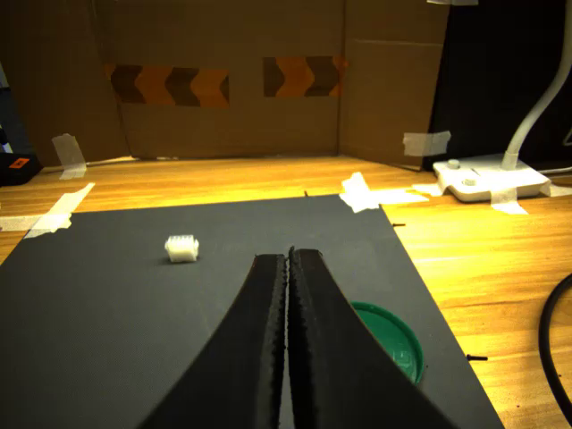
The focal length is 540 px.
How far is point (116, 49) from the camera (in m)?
0.601
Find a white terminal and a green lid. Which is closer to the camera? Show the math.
White terminal: at (181, 248), depth ≈ 46.1 cm
Green lid: at (396, 337), depth ≈ 37.3 cm
Compare the depths: 37.3 < 46.1
Closer: green lid
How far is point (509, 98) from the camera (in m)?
0.566
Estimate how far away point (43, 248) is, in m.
0.507
